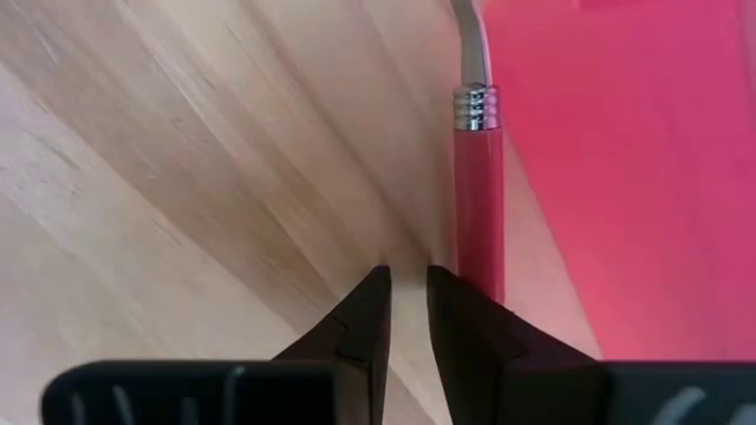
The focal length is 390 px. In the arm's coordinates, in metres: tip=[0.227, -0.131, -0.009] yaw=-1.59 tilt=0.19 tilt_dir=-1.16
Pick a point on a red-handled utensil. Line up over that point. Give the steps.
Red-handled utensil: pixel (480, 202)
Going straight down, the gripper lands at: (412, 279)
Error right in the picture: about 0.016 m
Error up in the picture: about 0.024 m
Picture right, in the arm's axes = (cos(yaw), sin(yaw)) = (cos(-1.59), sin(-1.59)) = (-0.019, -1.000)
Picture up, in the arm's axes = (-sin(yaw), cos(yaw)) = (1.000, -0.019)
Move = error right * picture right + error up * picture up = 0.016 * (-0.019, -1.000) + 0.024 * (1.000, -0.019) = (0.024, -0.016) m
New position = tip + move = (0.227, -0.131) + (0.024, -0.016) = (0.251, -0.147) m
Length of the move = sqrt(0.024^2 + (-0.016)^2) = 0.029 m
Already lined up (within 0.02 m)? 0.029 >= 0.02, so no
